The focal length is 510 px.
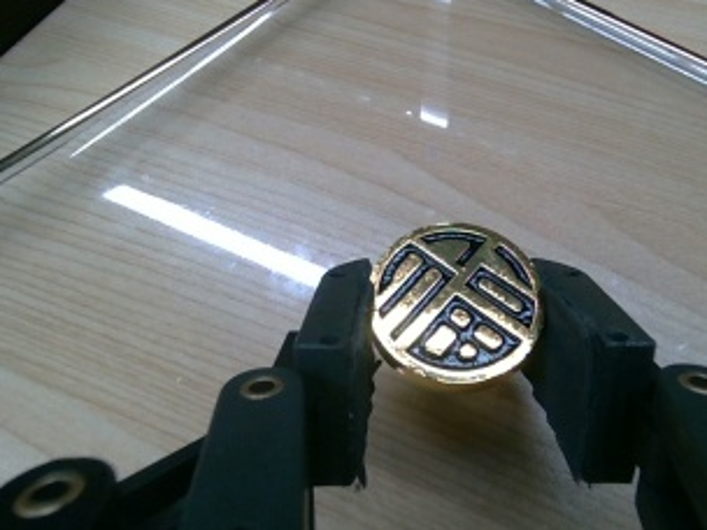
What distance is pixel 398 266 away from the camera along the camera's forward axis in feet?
0.31

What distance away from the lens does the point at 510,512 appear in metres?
0.10

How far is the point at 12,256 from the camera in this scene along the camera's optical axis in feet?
0.49

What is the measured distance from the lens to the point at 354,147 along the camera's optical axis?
0.16 metres

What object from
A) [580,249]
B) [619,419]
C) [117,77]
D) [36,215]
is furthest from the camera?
[117,77]

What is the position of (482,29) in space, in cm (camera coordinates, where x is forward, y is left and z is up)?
(17.5, -4.6, 8.4)

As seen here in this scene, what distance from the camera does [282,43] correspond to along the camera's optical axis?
0.598 ft

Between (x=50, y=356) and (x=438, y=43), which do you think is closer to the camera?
(x=50, y=356)

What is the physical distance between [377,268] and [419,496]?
2.05 inches

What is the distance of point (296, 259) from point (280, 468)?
0.09m

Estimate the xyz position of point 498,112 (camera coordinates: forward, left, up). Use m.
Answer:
(0.156, -0.046, 0.048)

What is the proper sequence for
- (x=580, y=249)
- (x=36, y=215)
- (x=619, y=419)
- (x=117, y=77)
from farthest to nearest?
(x=117, y=77) > (x=36, y=215) > (x=580, y=249) > (x=619, y=419)

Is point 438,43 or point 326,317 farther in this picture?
point 438,43

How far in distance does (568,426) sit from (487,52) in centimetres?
13.6

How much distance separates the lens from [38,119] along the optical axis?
0.18m

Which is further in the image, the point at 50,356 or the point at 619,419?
the point at 50,356

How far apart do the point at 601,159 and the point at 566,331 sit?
0.289 ft

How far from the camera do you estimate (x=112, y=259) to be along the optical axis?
0.15 meters

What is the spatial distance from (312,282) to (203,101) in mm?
80

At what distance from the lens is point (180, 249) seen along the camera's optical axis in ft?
0.48

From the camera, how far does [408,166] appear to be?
150mm

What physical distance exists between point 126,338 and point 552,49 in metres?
0.16

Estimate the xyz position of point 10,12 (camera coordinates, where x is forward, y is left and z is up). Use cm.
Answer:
(19.2, 12.1, 9.0)
